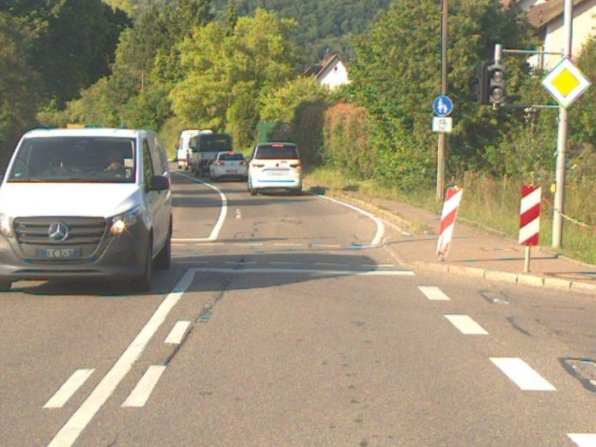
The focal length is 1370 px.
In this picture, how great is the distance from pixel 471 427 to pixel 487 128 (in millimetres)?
37578

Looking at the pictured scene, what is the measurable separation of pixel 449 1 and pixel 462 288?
94.2 feet

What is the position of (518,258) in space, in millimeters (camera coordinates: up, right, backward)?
(-489, 3215, -20172)

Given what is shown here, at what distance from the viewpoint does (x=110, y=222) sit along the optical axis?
15.9 metres

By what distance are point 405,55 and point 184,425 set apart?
3782cm

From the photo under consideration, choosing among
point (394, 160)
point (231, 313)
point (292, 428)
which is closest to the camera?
point (292, 428)

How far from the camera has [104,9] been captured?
64481 mm

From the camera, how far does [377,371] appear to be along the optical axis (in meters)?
9.92

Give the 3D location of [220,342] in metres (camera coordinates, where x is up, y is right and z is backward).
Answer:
(-0.96, -0.66, -11.70)

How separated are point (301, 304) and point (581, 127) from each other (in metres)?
25.2

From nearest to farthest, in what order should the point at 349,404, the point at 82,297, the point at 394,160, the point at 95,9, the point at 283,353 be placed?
the point at 349,404, the point at 283,353, the point at 82,297, the point at 394,160, the point at 95,9

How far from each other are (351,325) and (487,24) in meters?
34.6

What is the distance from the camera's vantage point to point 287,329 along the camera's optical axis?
1257 cm

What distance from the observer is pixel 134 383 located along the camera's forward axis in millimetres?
9363

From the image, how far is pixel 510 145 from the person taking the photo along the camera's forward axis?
39.9m

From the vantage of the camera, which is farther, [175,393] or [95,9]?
[95,9]

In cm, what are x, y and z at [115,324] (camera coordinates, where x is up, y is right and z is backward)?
(-90, -172, -1297)

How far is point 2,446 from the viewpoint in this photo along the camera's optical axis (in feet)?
24.4

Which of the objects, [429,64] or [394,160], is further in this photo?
[394,160]

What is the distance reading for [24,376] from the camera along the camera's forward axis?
32.3 ft

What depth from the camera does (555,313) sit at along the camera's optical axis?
47.1ft

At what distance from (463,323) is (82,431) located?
5.95 m

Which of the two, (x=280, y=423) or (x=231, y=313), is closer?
(x=280, y=423)
